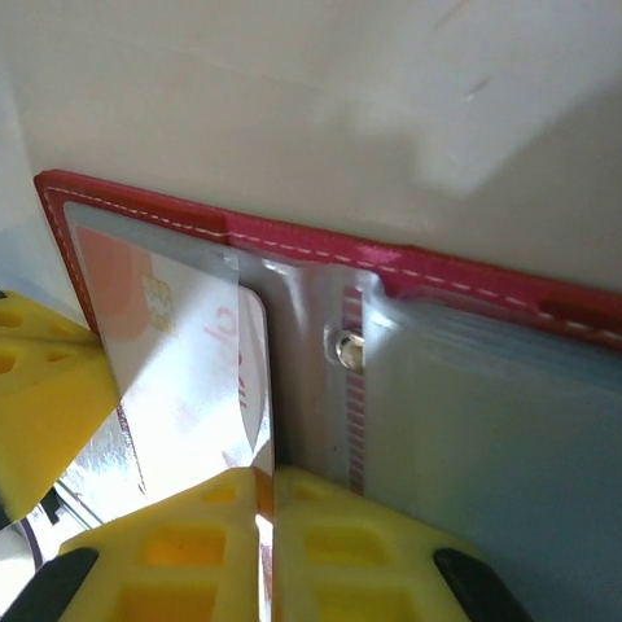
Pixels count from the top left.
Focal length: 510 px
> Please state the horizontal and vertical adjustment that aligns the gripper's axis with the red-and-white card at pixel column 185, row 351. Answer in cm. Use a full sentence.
The in-plane displacement from the gripper axis to the red-and-white card at pixel column 185, row 351 amounts to 1.5 centimetres to the left and 2.2 centimetres up.
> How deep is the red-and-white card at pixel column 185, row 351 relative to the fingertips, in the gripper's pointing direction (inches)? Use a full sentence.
Ignoring sideways offset, the red-and-white card at pixel column 185, row 351 is ahead of the fingertips along the approach axis by 0.5 inches.
